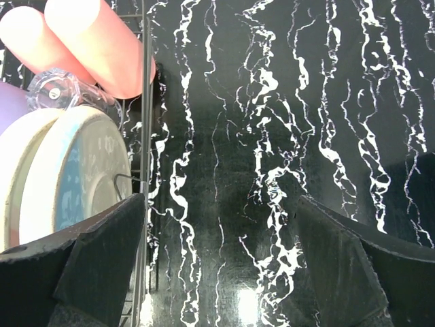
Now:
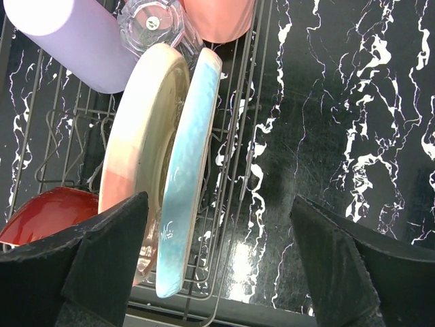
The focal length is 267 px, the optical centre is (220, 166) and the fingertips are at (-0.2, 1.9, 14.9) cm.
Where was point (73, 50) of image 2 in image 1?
out of view
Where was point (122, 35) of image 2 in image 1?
[28, 106]
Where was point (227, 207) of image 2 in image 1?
[160, 240]
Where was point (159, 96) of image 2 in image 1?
[29, 151]
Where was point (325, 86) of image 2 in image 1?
[227, 116]
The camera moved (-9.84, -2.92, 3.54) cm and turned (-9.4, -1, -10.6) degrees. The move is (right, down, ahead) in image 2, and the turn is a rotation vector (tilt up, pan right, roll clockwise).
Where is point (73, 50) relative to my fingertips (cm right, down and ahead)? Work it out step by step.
In image 1: out of view, so can't triangulate
Depth: about 23.1 cm
Right of the camera: about -12.8 cm
Down from the camera: about -10.2 cm
From the fingertips = (right, down, depth) - fingertips = (-12.8, -10.2, 23.1) - (-0.2, 1.9, 14.9) = (-12.6, -12.1, 8.2) cm
Would the fingertips close on that exact spot? no
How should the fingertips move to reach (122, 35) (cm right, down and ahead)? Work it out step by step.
In image 1: (28, 106)
Lens distortion: small
With the camera's turn undone = (28, 106) rotated by (9.4, 1, 10.6) degrees = (42, 22)
Shift in x = 42 - 122 = -80 px
Pixels from centre = 42 - 220 = -178 px
Depth = (focal length * move right - pixels from centre * move ahead) / shift = (267 * (-9.84) - (-178) * 3.54) / (-80) = (-2627.28 - (-630.12)) / (-80) = -1997.16 / (-80) = 25.0 cm
Right of the camera = (x - centre x) * depth / focal length = (122 - 220) * 25.0 / 267 = -9.2 cm
Down from the camera = (y - centre y) * depth / focal length = (35 - 166) * 25.0 / 267 = -12.3 cm
From the fingertips = (right, down, depth) - fingertips = (-9.2, -12.3, 25.0) - (-0.2, 1.9, 14.9) = (-9.0, -14.2, 10.1) cm
Would the fingertips close on that exact spot? no
